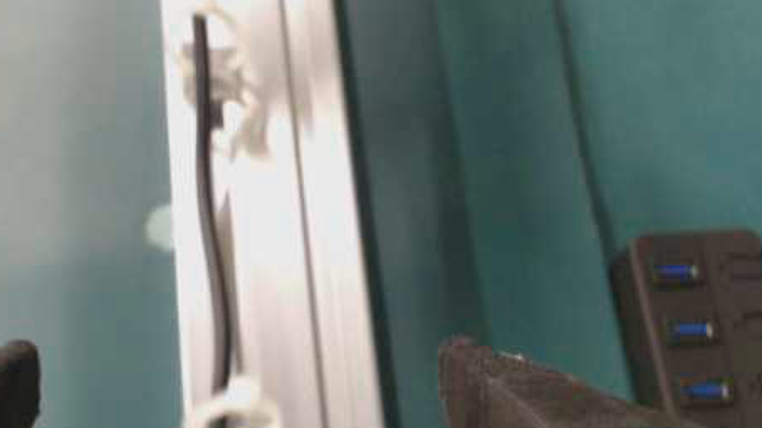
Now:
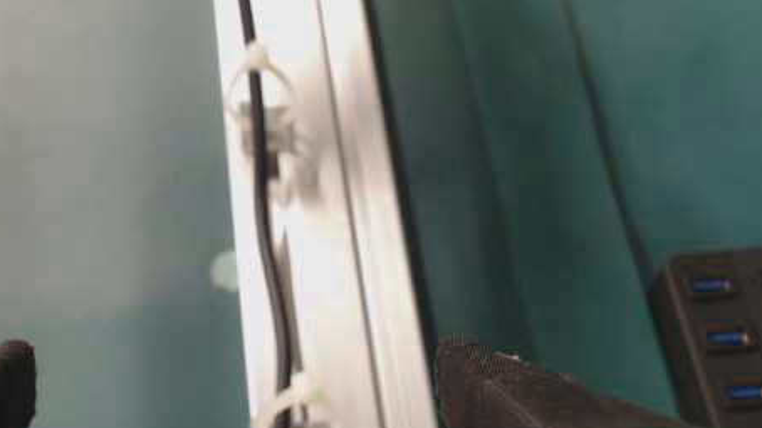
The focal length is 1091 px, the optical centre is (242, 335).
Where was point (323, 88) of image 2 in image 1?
[275, 24]
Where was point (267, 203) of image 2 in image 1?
[209, 161]
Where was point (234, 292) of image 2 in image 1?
[169, 253]
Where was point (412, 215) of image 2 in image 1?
[365, 172]
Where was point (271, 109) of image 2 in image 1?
[216, 52]
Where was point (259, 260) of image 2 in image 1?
[198, 221]
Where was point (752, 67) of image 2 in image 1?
[735, 21]
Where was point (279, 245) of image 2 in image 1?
[221, 213]
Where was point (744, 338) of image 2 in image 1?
[707, 329]
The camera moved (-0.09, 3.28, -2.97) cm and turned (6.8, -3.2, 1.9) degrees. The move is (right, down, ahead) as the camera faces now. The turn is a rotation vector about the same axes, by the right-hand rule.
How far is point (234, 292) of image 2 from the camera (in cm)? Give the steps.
In image 1: (169, 253)
Lens distortion: small
Corrected for the turn = (169, 253) rotated by (-6.8, 3.2, -1.9) degrees = (230, 384)
Shift in y = 384 - 292 = 92 px
Pixels from centre = 384 - 335 = 49 px
Depth = (focal length * move down - pixels from centre * move ahead) / shift = (1091 * 3.28 - 49 * (-2.97)) / 92 = (3578.48 - (-145.53)) / 92 = 3724.01 / 92 = 40.5 cm
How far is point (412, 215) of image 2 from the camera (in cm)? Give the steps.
In image 1: (365, 172)
Lens distortion: small
Corrected for the turn = (365, 172) rotated by (-6.8, 3.2, -1.9) degrees = (422, 297)
Shift in y = 297 - 215 = 82 px
Pixels from centre = 297 - 335 = -38 px
Depth = (focal length * move down - pixels from centre * move ahead) / shift = (1091 * 3.28 - (-38) * (-2.97)) / 82 = (3578.48 - 112.86) / 82 = 3465.62 / 82 = 42.3 cm
